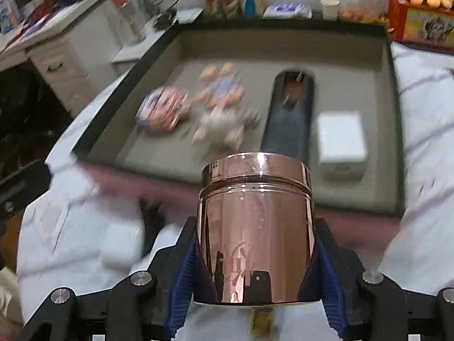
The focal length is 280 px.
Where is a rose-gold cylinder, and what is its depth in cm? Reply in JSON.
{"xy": [255, 203], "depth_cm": 9.1}
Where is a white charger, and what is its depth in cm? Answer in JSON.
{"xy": [342, 144], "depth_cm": 22.2}
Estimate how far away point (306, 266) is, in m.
0.09
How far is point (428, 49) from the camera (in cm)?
82.6
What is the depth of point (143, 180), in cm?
20.9
